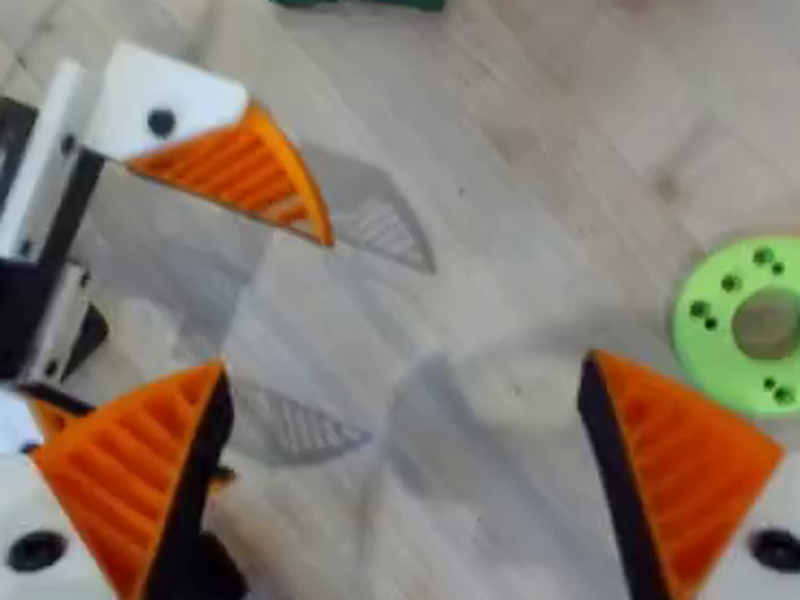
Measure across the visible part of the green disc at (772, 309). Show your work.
Physical size ≈ 8.6 cm
Edges: (772, 237), (772, 414)
Size in the image = 414 − 237 = 177 px
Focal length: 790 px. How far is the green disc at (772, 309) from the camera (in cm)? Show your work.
Depth = focal length × physical size ÷ size in the image = 790 × 8.6 ÷ 177 = 38.4 cm
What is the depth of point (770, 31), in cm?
39.4
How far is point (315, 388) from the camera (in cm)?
45.5
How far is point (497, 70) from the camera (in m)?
0.424
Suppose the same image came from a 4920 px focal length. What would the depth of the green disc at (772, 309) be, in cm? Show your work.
Depth = focal length × physical size ÷ size in the image = 4920 × 8.6 ÷ 177 = 239.1 cm
